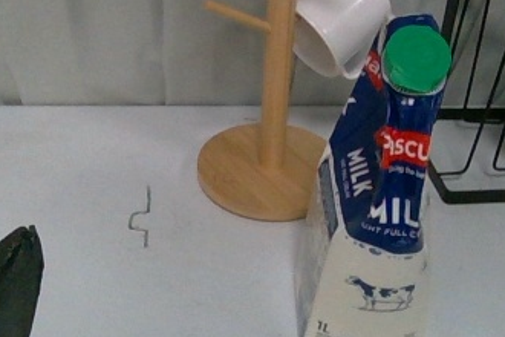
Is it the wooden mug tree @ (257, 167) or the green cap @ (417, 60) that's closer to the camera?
green cap

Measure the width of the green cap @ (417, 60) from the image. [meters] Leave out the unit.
0.030

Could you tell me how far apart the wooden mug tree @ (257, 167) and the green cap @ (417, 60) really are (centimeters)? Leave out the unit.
25.9

